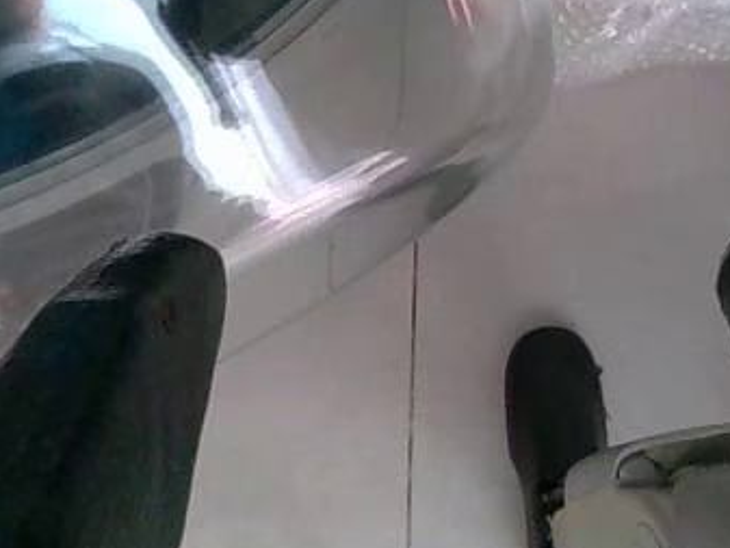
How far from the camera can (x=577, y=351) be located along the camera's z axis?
63.1 cm

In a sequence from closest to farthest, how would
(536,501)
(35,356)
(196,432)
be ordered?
(35,356), (196,432), (536,501)

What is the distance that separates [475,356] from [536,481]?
9.7 centimetres

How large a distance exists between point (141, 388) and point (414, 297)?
1.907 ft

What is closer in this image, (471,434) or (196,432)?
(196,432)

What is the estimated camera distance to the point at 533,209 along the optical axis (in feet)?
2.124

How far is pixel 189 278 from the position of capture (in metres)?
0.091

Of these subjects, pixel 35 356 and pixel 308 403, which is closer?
pixel 35 356

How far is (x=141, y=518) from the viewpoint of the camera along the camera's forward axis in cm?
7.5

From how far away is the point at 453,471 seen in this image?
0.644 metres

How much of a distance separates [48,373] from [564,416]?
573 mm

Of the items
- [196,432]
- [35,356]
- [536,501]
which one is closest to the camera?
[35,356]

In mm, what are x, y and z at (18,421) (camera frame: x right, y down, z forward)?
(-25, 11, 67)

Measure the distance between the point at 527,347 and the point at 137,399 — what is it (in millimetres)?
580

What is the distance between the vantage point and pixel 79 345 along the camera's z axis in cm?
7.4

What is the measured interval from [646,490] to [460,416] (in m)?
0.332

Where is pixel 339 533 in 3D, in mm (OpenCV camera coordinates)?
(-18, 186, 648)

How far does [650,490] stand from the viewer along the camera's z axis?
313 millimetres

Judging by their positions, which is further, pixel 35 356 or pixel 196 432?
pixel 196 432

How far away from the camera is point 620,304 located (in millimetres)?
639

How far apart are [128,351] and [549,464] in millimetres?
568

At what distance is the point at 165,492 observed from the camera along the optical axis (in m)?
0.083

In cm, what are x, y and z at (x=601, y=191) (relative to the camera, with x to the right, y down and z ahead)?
(17.5, -6.1, 64.2)
